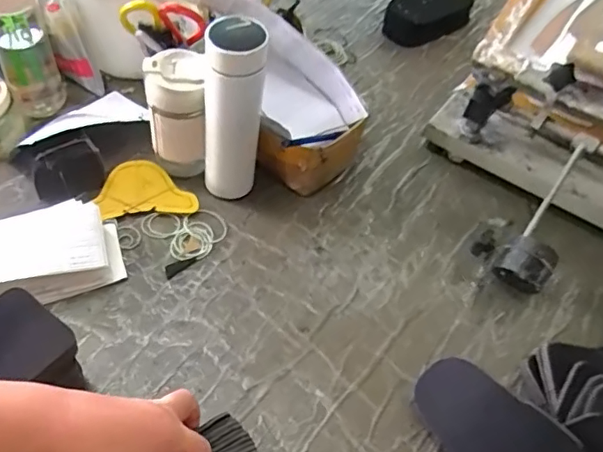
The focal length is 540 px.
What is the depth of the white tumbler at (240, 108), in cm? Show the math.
Edge pixels: (236, 15), (236, 200)
Actual size ≈ 21.7 cm
Size in the image = 200 - 15 = 185 px
Depth = focal length · actual size / size in the image = 540 · 21.7 / 185 = 63.3 cm
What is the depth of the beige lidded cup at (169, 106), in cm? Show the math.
Edge pixels: (174, 49), (174, 177)
Actual size ≈ 16.1 cm
Size in the image = 177 - 49 = 128 px
Depth = focal length · actual size / size in the image = 540 · 16.1 / 128 = 67.9 cm
